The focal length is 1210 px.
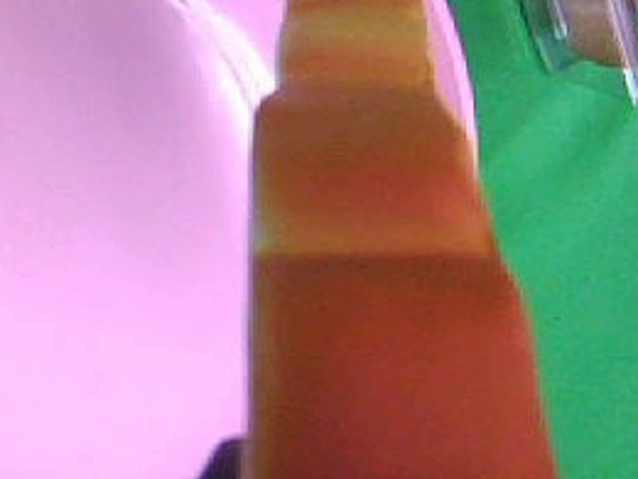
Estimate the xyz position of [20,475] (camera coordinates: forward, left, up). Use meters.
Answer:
(0.284, 0.068, -0.054)

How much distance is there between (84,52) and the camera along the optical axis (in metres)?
0.267

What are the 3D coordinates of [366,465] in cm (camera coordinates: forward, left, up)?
(7.5, -0.3, -1.4)

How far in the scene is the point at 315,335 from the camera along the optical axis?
8.0 cm

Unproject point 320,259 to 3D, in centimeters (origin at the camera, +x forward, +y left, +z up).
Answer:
(8.6, 0.0, -0.1)

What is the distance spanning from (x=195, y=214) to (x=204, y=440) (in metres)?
0.058

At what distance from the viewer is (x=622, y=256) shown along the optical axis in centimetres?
37.6

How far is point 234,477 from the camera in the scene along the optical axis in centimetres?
10.6

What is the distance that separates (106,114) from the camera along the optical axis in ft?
0.891

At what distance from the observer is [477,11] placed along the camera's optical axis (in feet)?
1.084

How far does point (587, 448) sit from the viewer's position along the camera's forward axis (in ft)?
1.264

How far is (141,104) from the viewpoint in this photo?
27.4cm

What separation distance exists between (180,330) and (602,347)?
0.498 ft

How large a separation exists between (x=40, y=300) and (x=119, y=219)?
0.025m

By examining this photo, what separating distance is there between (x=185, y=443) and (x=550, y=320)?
125 mm

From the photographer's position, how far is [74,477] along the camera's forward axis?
11.41 inches

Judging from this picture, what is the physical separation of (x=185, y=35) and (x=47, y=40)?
0.031 m

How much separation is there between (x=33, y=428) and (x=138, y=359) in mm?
28
